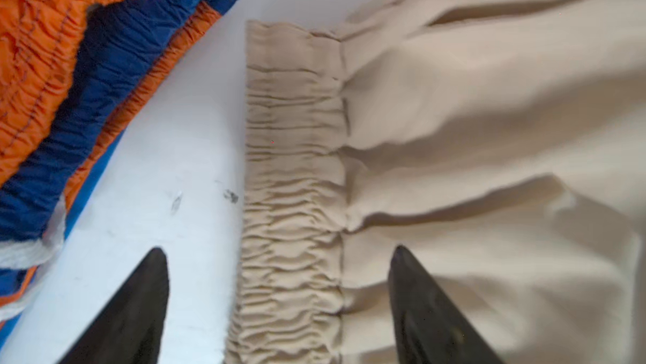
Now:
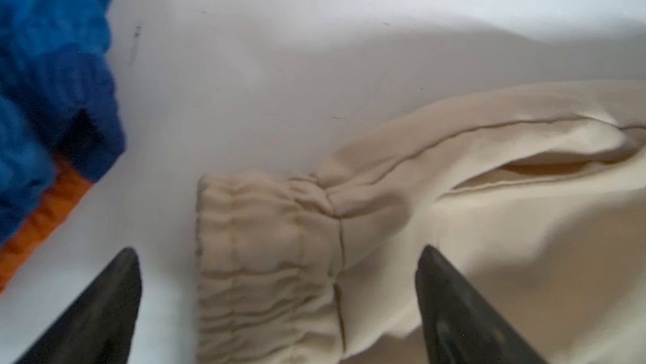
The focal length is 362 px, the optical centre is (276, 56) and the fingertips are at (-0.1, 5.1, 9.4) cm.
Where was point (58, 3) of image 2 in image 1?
out of view
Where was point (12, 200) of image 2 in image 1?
[183, 4]
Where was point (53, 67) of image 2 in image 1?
out of view
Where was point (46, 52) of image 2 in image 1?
out of view
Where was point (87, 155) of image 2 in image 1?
out of view
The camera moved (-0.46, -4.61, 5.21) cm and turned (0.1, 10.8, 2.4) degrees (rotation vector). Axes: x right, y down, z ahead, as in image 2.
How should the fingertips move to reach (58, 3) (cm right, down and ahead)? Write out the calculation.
In image 1: out of view, so can't triangulate
Depth ≈ 9.4 cm
Right of the camera = (x - centre x) · depth / focal length = (58 - 276) · 9.4 / 362 = -5.7 cm
Down from the camera = (y - centre y) · depth / focal length = (3 - 56) · 9.4 / 362 = -1.4 cm
Offset = (right, down, depth) - fingertips = (-5.7, -1.4, 9.4) - (-0.1, 5.1, 9.4) = (-5.6, -6.5, 0.0) cm
Would the fingertips close on that exact spot? no
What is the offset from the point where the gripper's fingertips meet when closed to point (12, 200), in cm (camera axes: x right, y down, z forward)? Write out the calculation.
In image 1: (183, 4)
Lens distortion: small
Corrected for the turn = (183, 4) rotated by (-0.1, -10.8, -2.4) degrees = (103, 7)
Disparity in y = 7 - 200 = -193 px
Pixels from centre = 7 - 56 = -49 px
Depth = (focal length · move down - pixels from centre · move ahead) / disparity = (362 · (-4.61) - (-49) · 5.21) / (-193) = (-1668.82 - (-255.29)) / (-193) = -1413.53 / (-193) = 7.3 cm
Right of the camera ≈ -5.4 cm
Down from the camera ≈ 2.7 cm
Offset = (right, down, depth) - fingertips = (-5.4, 2.7, 7.3) - (-0.1, 5.1, 9.4) = (-5.3, -2.4, -2.1) cm
Would the fingertips close on that exact spot? no
